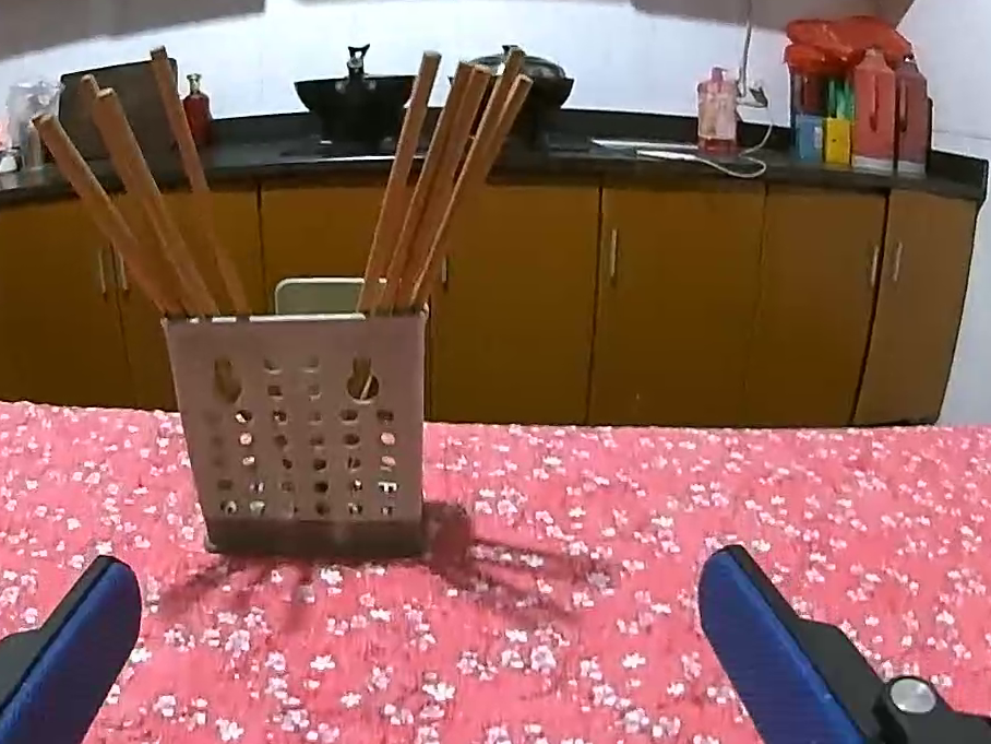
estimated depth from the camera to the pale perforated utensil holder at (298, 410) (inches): 13.3
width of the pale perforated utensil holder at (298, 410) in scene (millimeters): 126
